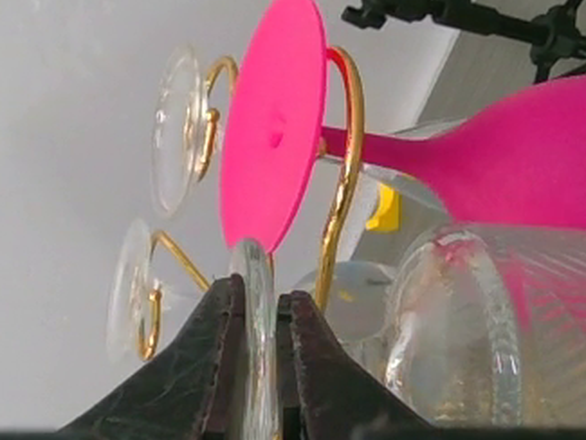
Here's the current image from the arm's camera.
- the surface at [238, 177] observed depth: 0.23 m
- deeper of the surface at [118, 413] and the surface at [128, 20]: The surface at [128, 20]
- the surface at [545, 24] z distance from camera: 0.51 m
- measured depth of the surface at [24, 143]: 0.71 m
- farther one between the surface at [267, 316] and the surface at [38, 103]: The surface at [38, 103]
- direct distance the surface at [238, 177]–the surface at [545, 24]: 0.35 m
